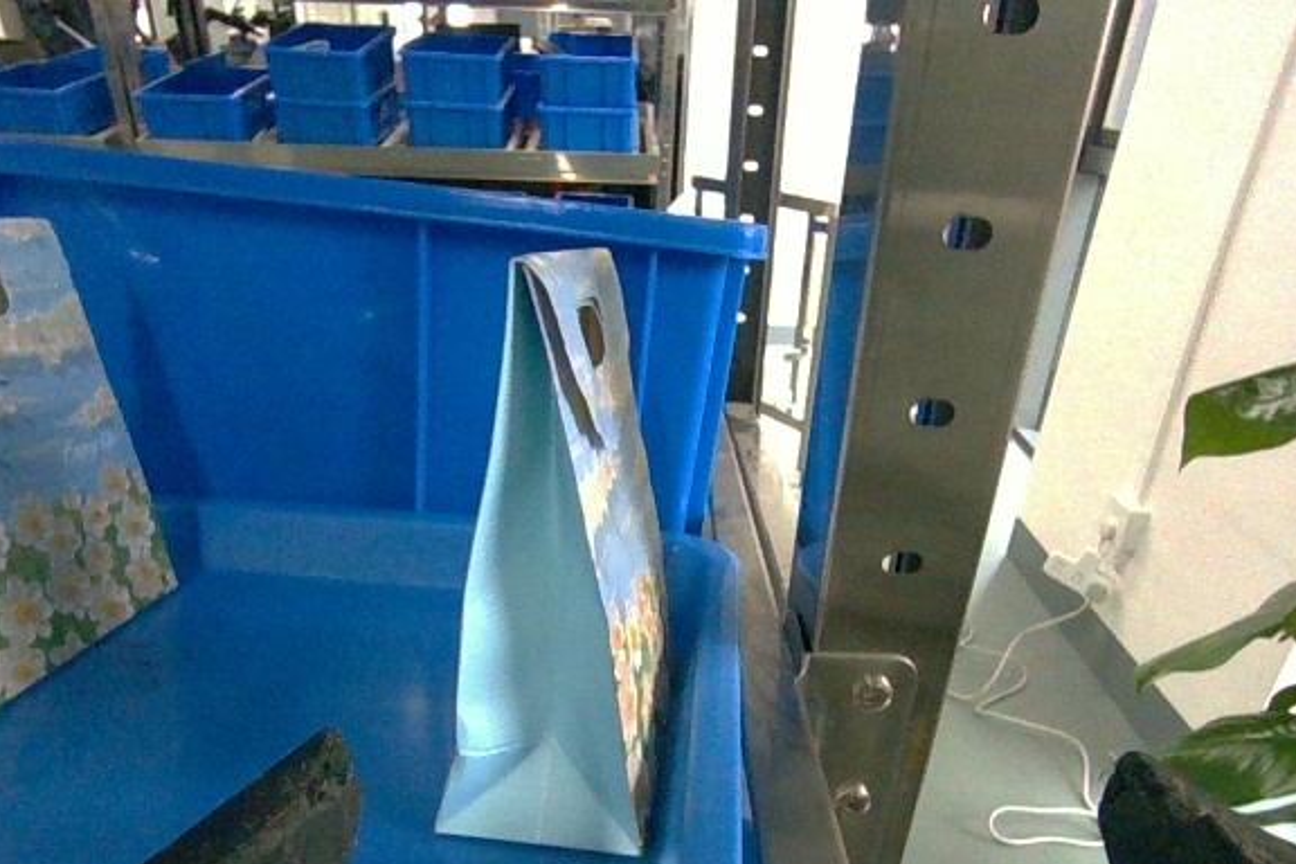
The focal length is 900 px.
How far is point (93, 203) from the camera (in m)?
0.376
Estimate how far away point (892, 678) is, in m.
0.308
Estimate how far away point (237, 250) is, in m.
0.385
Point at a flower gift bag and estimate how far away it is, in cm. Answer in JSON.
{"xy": [37, 550], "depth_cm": 31.8}
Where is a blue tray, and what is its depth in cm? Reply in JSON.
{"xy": [311, 619], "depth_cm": 38.1}
